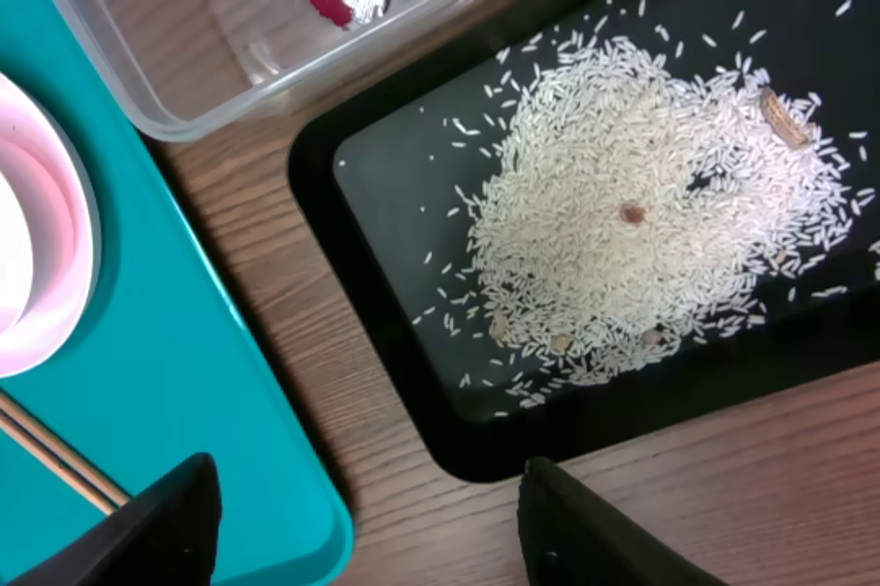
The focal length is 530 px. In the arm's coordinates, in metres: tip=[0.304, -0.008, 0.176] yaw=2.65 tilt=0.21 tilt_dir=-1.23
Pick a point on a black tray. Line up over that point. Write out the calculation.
Black tray: pixel (822, 51)
Spot straight below the gripper: (426, 258)
Gap right in the image ≈ 0.160 m
Gap up in the image ≈ 0.095 m
Image right, in the arm's axes = (cos(yaw), sin(yaw)) = (cos(2.65), sin(2.65)) = (-0.882, 0.472)
Image up, in the arm's axes = (-sin(yaw), cos(yaw)) = (-0.472, -0.882)
Move = gap right × image right + gap up × image up = 0.160 × (-0.882, 0.472) + 0.095 × (-0.472, -0.882) = (-0.186, -0.008) m
Target = tip + move = (0.304, -0.008) + (-0.186, -0.008) = (0.118, -0.016) m
Length of the move = √((-0.186)² + (-0.008)²) = 0.186 m
Lined up before the move (within 0.02 m)? 0.186 ≥ 0.02, so no
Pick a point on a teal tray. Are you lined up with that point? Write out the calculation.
Teal tray: pixel (155, 391)
Spot straight below the gripper: (426, 258)
Gap right in the image ≈ -0.161 m
Gap up in the image ≈ -0.089 m
Image right, in the arm's axes = (cos(yaw), sin(yaw)) = (cos(2.65), sin(2.65)) = (-0.882, 0.472)
Image up, in the arm's axes = (-sin(yaw), cos(yaw)) = (-0.472, -0.882)
Move = gap right × image right + gap up × image up = -0.161 × (-0.882, 0.472) + (-0.089) × (-0.472, -0.882) = (0.184, 0.003) m
Target = tip + move = (0.304, -0.008) + (0.184, 0.003) = (0.488, -0.005) m
Length of the move = √(0.184² + 0.003²) = 0.184 m
Lined up (within 0.02 m)? 0.184 ≥ 0.02, so no
